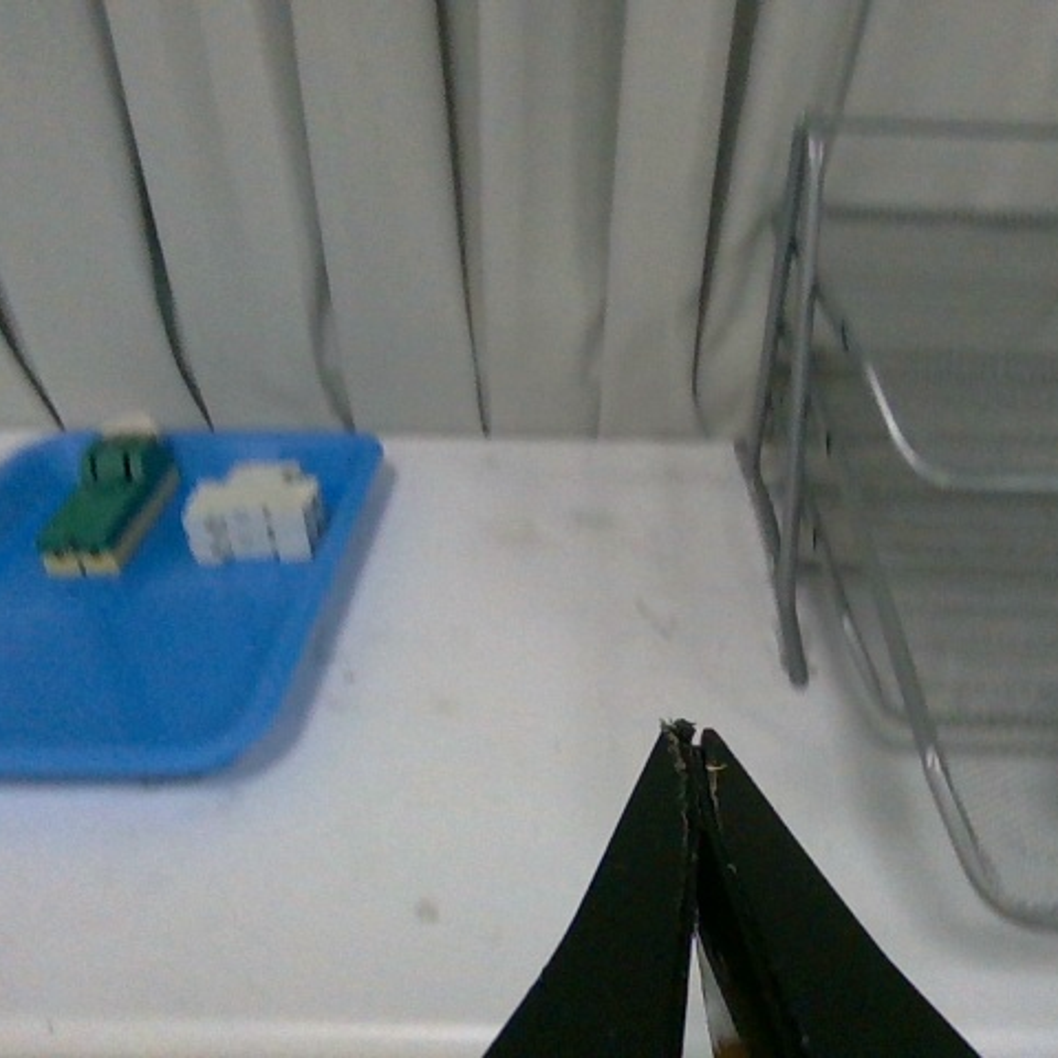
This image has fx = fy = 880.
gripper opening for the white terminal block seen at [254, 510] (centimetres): 8
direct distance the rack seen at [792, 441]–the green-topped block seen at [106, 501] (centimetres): 43
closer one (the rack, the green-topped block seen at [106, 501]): rack
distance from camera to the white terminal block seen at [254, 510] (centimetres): 54
